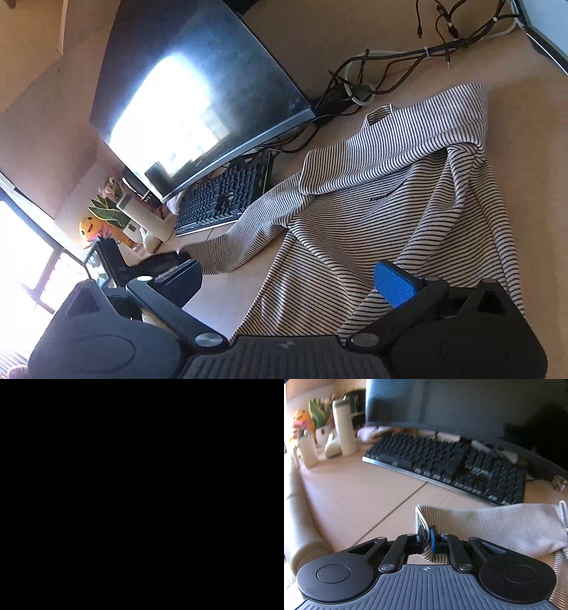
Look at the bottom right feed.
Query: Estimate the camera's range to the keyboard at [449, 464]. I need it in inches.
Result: About 10.4 in.
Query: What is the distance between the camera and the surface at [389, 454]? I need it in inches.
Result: About 12.2 in.
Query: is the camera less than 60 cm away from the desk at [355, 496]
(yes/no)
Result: Yes.
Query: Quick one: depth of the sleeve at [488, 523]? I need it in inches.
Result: About 6.6 in.
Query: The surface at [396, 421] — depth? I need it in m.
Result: About 0.375 m.
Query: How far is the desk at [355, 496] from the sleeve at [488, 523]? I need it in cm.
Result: About 23.8 cm.
